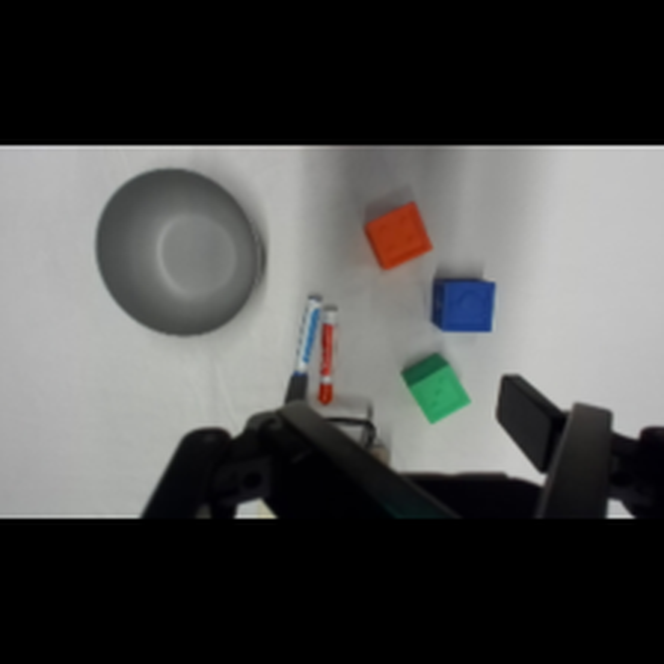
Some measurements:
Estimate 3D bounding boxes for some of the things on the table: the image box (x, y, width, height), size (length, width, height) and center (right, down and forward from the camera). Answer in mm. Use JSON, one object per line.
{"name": "blue cube", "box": [433, 279, 62, 53], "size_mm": [61, 56, 54], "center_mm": [147, -34, 414]}
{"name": "green cube", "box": [403, 356, 68, 68], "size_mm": [65, 54, 52], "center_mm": [123, 64, 435]}
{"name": "gray bowl", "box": [98, 169, 163, 166], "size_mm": [172, 165, 54], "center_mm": [-169, -87, 415]}

